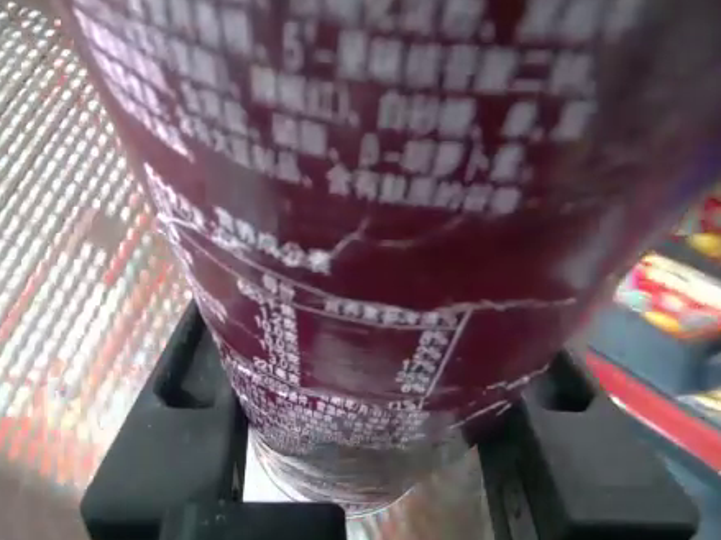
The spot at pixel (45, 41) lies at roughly 14 in from the camera.
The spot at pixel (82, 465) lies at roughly 12 in from the camera.
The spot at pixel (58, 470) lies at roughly 12 in from the camera.
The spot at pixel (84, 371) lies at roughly 12 in from the camera.
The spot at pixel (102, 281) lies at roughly 13 in from the camera.
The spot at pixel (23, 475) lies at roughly 11 in from the camera.
